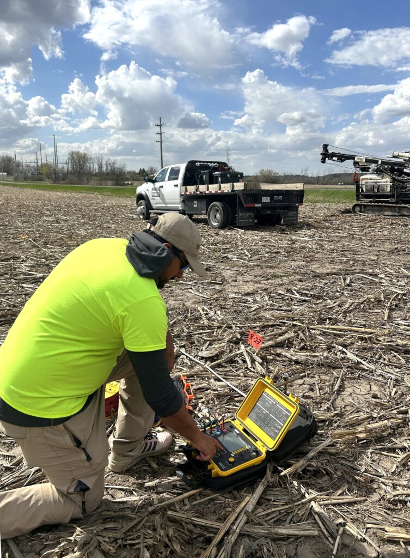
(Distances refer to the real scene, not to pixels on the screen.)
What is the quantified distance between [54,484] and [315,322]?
3.53 m

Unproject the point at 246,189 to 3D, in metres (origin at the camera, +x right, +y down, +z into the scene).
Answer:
(1.28, -2.72, 11.74)

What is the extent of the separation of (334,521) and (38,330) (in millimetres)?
1992

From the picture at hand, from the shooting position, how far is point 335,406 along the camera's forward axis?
130 inches

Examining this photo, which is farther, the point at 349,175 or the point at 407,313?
the point at 349,175

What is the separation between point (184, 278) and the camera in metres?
7.02

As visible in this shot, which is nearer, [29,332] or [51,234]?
[29,332]

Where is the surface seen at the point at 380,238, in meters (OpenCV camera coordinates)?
(5.02, -1.16, 10.99)

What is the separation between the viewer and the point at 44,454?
83.5 inches

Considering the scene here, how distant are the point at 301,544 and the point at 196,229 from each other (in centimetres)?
184

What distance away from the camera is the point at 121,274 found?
6.48ft

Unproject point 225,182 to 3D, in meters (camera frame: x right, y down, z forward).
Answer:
(0.76, -3.53, 14.10)

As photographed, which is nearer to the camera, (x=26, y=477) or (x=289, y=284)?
(x=26, y=477)

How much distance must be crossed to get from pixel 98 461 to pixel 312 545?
4.20 feet

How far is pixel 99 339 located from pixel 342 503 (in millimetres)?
1788

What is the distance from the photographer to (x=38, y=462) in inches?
84.4

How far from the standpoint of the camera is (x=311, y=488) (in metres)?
2.48

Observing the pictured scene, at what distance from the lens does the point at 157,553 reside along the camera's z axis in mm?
2043

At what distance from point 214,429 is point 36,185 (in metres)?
79.8

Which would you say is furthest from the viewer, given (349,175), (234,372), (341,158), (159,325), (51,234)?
(349,175)

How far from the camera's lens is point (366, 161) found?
55.2ft

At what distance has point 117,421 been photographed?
272cm

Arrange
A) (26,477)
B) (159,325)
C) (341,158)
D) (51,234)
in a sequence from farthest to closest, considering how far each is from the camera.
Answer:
1. (341,158)
2. (51,234)
3. (26,477)
4. (159,325)
